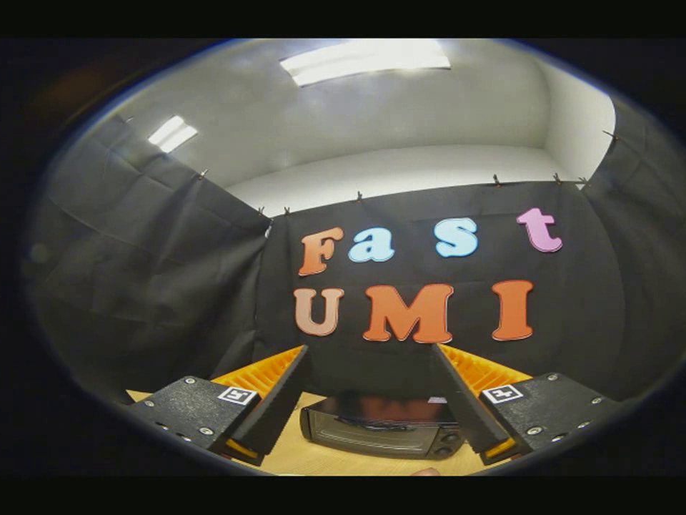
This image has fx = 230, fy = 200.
Depth to the surface at (251, 329), please. (Unit: cm) Digits only.
120.1
How far back from the lens is the surface at (224, 301), in cm? Digits only.
115.5
Check if the surface at (371, 266) is closer to camera than the surface at (302, 167).
Yep.
The surface at (337, 350) or the surface at (310, 177): which one is farther away from the camera?
surface at (310, 177)
I'd like the distance from the camera to the surface at (322, 305). (Unit: cm) Digits only.
105.2
